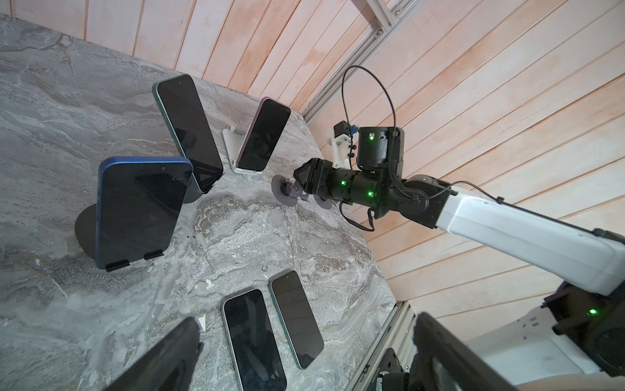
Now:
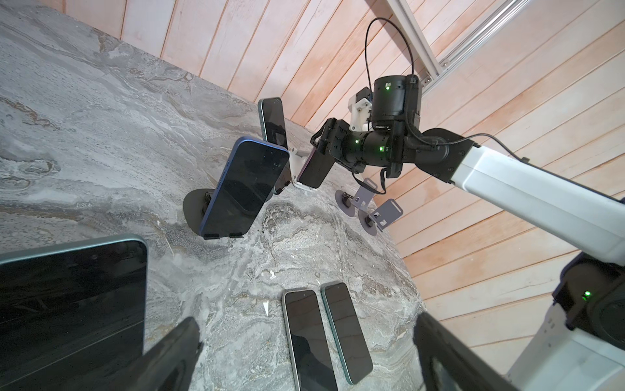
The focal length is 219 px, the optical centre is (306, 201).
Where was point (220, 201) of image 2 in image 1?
[108, 233]
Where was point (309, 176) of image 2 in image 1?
[249, 159]
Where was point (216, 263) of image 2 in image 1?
[132, 290]
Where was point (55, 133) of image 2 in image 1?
out of view
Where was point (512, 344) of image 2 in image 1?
[450, 292]
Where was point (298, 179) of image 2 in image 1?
[237, 164]
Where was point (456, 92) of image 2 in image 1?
[409, 46]
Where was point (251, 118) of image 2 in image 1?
hidden
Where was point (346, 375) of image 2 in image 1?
[296, 362]
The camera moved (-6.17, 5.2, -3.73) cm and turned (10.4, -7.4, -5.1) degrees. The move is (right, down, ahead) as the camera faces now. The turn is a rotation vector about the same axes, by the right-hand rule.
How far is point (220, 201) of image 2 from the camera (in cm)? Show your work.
Match in image 1: (108, 233)
Lens distortion: small
Corrected for the turn = (108, 233) rotated by (-10.4, 7.4, 5.1) degrees = (145, 254)
Disparity in x = 145 - 220 = -75 px
Pixels from centre = 145 - 306 = -161 px
Depth = (focal length * move right - pixels from centre * move ahead) / disparity = (219 * (-6.17) - (-161) * (-3.73)) / (-75) = (-1351.23 - 600.53) / (-75) = -1951.76 / (-75) = 26.0 cm
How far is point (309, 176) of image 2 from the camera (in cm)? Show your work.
Match in image 1: (249, 159)
Lens distortion: small
Corrected for the turn = (249, 159) rotated by (-10.4, 7.4, 5.1) degrees = (281, 196)
Disparity in x = 281 - 309 = -28 px
Pixels from centre = 281 - 306 = -25 px
Depth = (focal length * move right - pixels from centre * move ahead) / disparity = (219 * (-6.17) - (-25) * (-3.73)) / (-28) = (-1351.23 - 93.25) / (-28) = -1444.48 / (-28) = 51.6 cm
